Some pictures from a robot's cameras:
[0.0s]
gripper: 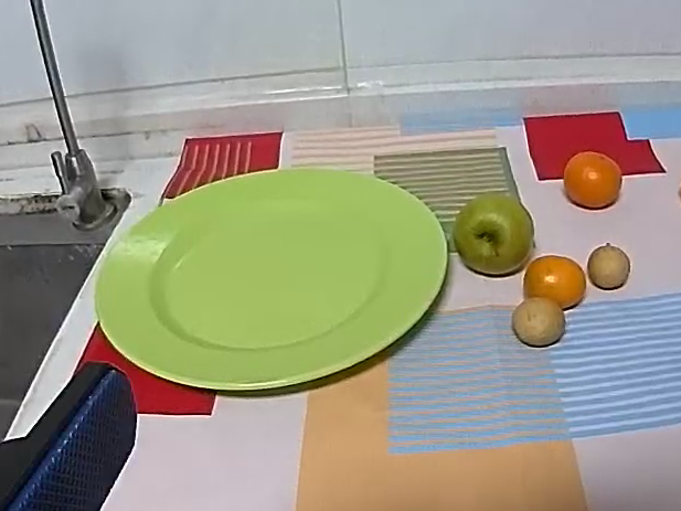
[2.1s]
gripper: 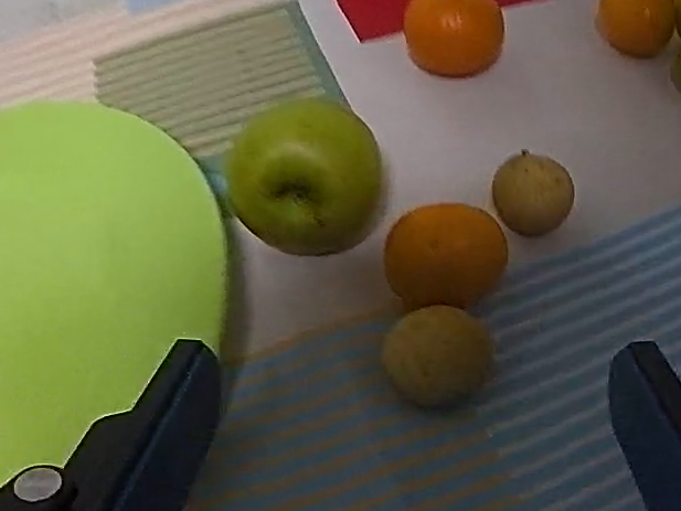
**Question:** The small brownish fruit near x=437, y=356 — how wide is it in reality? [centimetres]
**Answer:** 2.8 cm

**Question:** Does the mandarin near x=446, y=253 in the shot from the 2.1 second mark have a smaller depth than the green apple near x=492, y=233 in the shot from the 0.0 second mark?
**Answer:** Yep

